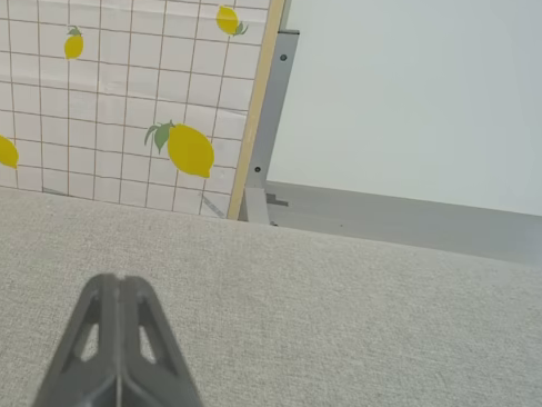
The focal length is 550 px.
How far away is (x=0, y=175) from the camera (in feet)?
3.00

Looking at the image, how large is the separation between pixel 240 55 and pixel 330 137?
12.86 inches

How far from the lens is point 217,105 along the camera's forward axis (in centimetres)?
89.6

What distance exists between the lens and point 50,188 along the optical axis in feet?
3.06

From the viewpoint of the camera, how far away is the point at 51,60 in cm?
84.0

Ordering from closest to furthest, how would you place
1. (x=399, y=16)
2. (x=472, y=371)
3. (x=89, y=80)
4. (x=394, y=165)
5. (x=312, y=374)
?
(x=312, y=374), (x=472, y=371), (x=89, y=80), (x=399, y=16), (x=394, y=165)

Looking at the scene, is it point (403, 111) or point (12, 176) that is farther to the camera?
point (403, 111)

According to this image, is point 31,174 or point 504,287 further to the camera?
point 31,174

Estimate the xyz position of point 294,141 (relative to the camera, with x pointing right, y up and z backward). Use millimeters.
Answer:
(42, 118, -1133)

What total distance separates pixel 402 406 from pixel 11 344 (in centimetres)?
20.7

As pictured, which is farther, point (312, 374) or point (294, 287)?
point (294, 287)

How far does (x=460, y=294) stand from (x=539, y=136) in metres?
0.83

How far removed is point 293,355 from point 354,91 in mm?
833

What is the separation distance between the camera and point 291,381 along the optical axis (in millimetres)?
302

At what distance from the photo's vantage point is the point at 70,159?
924mm

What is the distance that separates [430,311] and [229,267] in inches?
5.11

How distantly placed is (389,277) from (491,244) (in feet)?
2.96

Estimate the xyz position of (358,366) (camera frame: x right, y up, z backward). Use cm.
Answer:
(4.7, -9.1, -32.9)

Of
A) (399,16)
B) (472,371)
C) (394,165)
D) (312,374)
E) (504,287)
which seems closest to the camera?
(312,374)

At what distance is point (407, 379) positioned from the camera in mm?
330

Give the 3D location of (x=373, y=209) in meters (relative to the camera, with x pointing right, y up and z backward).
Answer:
(0.197, -0.015, -1.218)

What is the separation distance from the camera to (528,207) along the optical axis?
48.66 inches

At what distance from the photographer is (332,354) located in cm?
33.2
